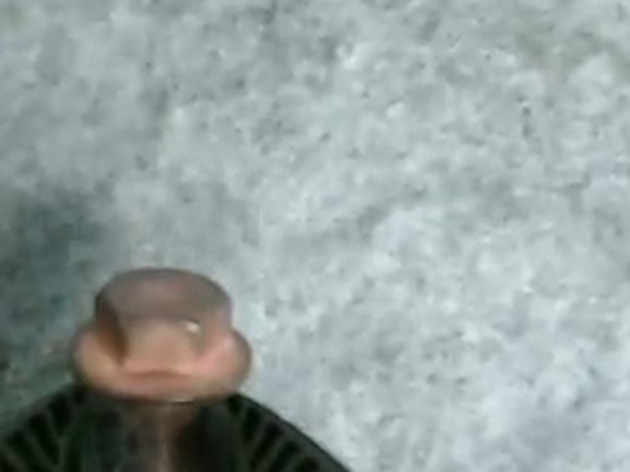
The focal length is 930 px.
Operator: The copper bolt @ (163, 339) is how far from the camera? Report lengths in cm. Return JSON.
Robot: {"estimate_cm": 11.0}
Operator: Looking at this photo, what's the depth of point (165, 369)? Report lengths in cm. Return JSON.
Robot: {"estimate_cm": 11.1}
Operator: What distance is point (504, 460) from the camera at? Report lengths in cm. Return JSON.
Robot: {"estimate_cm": 14.6}
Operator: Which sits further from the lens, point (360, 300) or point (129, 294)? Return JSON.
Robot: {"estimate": "point (360, 300)"}
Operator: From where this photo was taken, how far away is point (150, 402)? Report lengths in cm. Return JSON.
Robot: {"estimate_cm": 11.2}
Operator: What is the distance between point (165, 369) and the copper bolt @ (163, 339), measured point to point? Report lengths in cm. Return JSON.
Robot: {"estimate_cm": 0.4}
